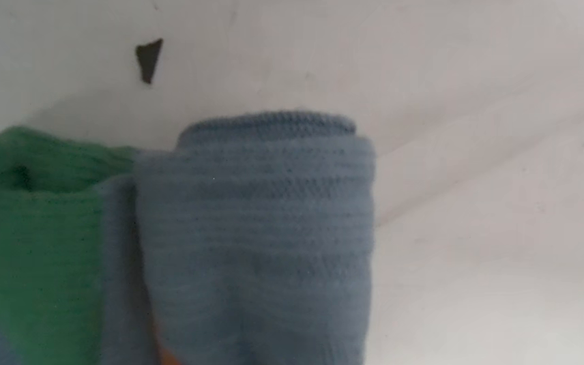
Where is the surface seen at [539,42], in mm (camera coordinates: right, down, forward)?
(86, -45, 156)

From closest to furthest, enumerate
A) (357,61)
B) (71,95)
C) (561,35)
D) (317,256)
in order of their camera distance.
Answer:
(317,256) < (71,95) < (357,61) < (561,35)

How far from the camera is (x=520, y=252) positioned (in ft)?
0.528

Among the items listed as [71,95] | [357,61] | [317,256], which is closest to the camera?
[317,256]

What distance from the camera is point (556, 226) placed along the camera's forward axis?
16.8 centimetres

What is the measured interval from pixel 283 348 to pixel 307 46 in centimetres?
7.4

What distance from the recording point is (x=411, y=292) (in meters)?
0.144

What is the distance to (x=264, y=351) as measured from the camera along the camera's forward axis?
0.270 ft

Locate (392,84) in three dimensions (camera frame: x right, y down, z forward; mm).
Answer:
(29, -27, 133)

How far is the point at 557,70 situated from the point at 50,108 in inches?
6.32

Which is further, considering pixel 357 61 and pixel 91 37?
pixel 357 61

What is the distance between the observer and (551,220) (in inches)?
6.54

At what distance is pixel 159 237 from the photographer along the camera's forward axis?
0.283 feet

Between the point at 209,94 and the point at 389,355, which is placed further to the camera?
the point at 389,355

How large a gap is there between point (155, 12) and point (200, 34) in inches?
0.43

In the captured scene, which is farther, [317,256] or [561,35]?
[561,35]

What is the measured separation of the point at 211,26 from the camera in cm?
11.1

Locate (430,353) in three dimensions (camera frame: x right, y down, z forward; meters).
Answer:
(0.045, 0.052, 0.149)

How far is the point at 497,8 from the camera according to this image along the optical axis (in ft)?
0.482

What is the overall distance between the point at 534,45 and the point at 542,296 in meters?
0.085

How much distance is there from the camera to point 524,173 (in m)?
0.158

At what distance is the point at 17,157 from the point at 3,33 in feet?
0.079

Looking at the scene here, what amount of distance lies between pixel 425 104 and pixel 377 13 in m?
0.029
